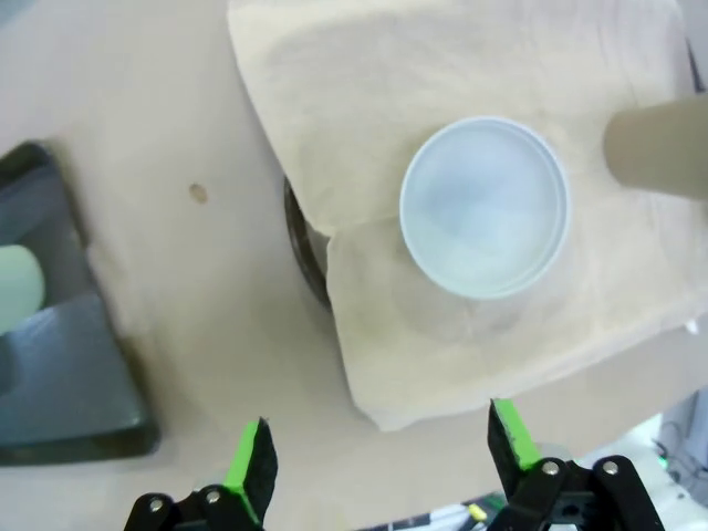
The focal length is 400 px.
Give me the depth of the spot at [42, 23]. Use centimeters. 21.3 cm
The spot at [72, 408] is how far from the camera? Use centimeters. 28.2 cm
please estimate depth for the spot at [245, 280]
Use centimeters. 29.4 cm
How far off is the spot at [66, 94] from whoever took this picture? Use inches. 9.3 in
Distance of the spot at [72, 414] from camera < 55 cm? yes
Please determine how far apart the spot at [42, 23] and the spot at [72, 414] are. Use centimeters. 33.9 cm
